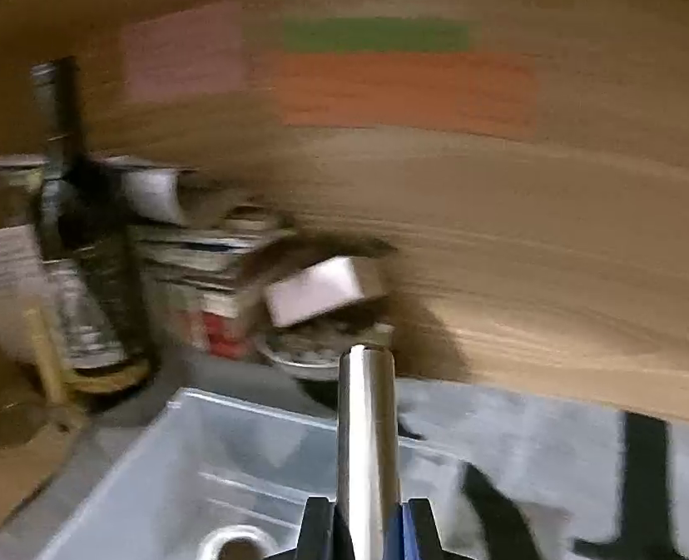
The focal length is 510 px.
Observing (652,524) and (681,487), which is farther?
(681,487)

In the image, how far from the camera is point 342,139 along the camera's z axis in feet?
1.371

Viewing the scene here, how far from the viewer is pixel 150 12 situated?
1.403 ft

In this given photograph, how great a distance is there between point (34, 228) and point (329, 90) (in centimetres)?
24.9

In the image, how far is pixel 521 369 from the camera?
1.385ft

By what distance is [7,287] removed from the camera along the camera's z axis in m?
0.413

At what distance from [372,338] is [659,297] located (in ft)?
0.766

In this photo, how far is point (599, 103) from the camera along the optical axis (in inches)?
12.78

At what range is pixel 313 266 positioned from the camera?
0.391 metres

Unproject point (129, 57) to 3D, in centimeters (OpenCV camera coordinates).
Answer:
(-21.7, -23.9, 46.3)

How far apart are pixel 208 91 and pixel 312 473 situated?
352 mm

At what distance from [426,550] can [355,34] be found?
1.255 feet

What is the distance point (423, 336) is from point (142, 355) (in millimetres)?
239

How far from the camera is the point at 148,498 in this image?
0.820 feet

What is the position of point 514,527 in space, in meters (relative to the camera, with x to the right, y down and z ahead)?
(0.104, 0.146, 0.272)

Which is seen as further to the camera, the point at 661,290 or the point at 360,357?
the point at 661,290

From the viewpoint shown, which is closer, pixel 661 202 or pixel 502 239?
pixel 661 202

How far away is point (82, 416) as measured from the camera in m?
0.404

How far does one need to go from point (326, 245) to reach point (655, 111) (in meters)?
0.272

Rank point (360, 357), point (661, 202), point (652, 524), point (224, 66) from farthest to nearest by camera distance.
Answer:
point (224, 66) → point (661, 202) → point (652, 524) → point (360, 357)

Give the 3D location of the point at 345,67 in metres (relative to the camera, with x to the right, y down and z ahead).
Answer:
(0.000, -0.174, 0.392)

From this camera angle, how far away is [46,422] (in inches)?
15.68

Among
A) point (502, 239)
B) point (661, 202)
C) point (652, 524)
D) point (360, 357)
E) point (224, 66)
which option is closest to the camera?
point (360, 357)
